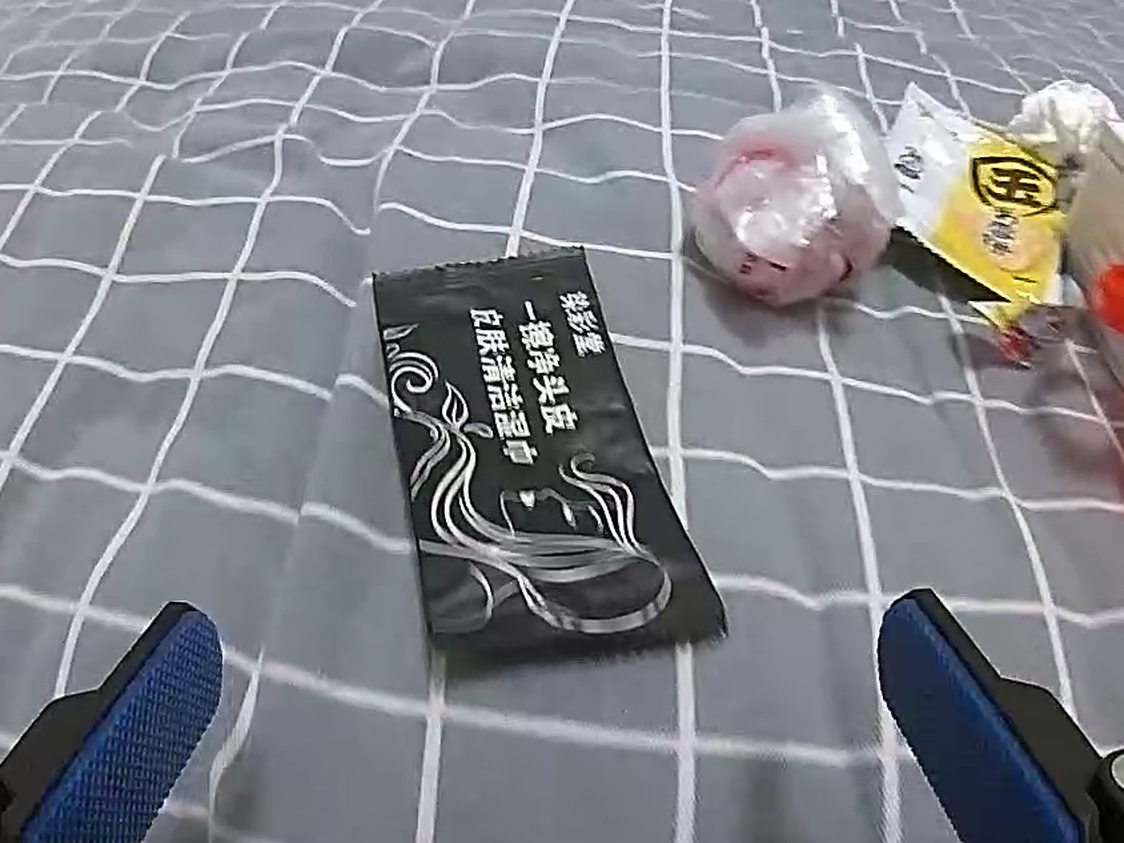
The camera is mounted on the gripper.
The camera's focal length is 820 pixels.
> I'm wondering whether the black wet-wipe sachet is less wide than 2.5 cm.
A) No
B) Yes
A
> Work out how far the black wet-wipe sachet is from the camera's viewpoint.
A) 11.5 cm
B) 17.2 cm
B
